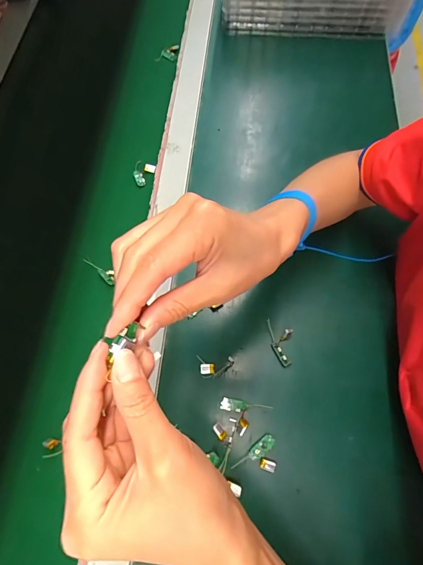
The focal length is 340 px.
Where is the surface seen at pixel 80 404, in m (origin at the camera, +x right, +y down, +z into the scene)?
(-0.064, 0.059, 0.170)

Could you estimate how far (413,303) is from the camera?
0.32 metres

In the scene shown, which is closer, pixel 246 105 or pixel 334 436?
pixel 334 436

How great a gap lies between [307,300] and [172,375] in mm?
173

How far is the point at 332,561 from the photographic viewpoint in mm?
318

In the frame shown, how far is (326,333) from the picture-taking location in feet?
1.27

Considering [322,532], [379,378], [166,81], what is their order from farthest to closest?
[166,81] > [379,378] > [322,532]

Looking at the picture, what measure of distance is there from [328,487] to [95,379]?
0.28 meters

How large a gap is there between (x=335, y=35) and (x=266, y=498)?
66.0cm

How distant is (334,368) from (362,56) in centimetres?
53.2

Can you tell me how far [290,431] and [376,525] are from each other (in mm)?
107

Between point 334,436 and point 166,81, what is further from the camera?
point 166,81

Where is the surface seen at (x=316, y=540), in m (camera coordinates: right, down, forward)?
(0.096, 0.232, 0.325)

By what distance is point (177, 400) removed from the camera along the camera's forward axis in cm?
36.8

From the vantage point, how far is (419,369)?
30.5 centimetres

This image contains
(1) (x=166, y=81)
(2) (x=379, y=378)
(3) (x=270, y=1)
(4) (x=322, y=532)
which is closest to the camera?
(4) (x=322, y=532)

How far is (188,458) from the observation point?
170mm

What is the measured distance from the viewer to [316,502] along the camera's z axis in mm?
337

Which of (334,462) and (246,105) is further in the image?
(246,105)

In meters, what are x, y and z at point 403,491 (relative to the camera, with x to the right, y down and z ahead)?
(0.186, 0.200, 0.345)

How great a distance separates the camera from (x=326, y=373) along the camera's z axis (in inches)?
14.78

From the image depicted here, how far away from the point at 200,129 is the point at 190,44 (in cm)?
29.0

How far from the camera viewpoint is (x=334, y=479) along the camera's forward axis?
0.34 metres
